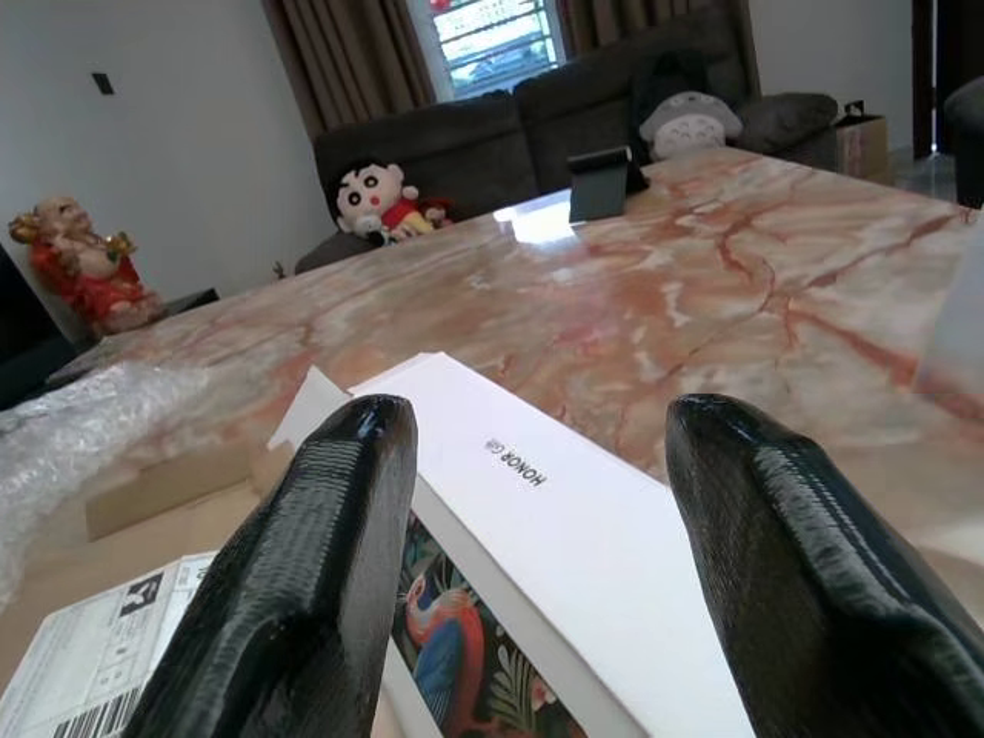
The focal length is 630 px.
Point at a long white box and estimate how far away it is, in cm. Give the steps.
Pixel: (538, 506)
Endpoints: (491, 610), (656, 482)
Size in the image = sqrt((656 - 491)^2 + (610 - 482)^2) = 209 px
True size: about 6.5 cm
Depth = focal length * true size / size in the image = 630 * 6.5 / 209 = 19.6 cm
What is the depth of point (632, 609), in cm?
15.8
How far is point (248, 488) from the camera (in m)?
0.344
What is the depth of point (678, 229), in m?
0.565
